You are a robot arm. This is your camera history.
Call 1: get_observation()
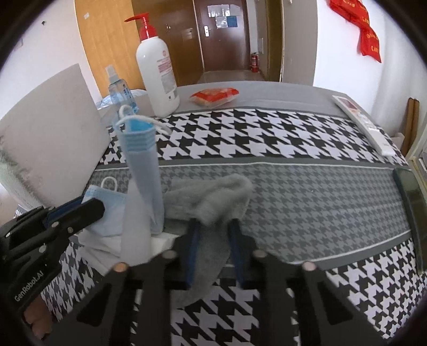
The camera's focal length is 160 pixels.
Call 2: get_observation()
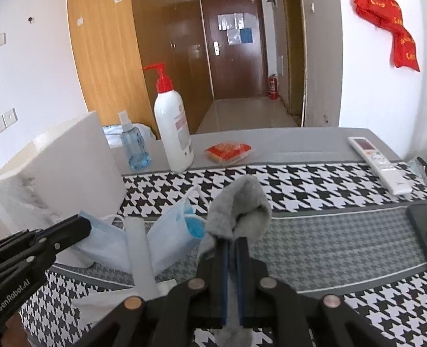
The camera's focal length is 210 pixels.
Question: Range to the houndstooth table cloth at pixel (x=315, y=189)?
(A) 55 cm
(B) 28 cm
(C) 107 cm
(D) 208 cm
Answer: B

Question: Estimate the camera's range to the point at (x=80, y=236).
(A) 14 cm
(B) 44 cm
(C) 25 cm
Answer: A

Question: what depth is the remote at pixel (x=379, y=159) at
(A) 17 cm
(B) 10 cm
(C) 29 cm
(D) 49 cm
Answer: C

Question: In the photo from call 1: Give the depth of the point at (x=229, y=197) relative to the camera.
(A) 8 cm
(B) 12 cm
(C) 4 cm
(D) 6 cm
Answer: B

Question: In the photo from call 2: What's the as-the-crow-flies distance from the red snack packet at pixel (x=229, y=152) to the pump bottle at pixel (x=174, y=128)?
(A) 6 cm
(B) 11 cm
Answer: B

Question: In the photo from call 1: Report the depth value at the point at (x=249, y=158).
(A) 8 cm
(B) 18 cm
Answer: B

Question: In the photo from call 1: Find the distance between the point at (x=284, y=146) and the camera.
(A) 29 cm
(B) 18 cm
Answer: B

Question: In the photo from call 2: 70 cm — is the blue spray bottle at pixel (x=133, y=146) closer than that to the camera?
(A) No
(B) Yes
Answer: B

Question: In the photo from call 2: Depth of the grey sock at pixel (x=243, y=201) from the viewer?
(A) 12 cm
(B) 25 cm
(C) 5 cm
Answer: A

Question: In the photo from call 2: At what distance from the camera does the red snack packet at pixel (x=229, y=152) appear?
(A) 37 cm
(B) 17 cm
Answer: A

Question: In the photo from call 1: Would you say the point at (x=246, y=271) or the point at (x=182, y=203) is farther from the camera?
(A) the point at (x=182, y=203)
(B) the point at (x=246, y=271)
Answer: A

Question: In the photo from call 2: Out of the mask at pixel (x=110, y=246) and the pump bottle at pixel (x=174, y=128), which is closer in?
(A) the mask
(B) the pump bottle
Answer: A

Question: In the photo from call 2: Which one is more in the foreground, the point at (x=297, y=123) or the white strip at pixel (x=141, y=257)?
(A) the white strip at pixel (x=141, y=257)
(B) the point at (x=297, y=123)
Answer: A

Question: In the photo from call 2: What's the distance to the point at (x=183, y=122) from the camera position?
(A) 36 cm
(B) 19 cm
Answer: A

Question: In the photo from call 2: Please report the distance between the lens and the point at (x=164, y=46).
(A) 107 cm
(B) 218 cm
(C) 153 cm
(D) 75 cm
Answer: C

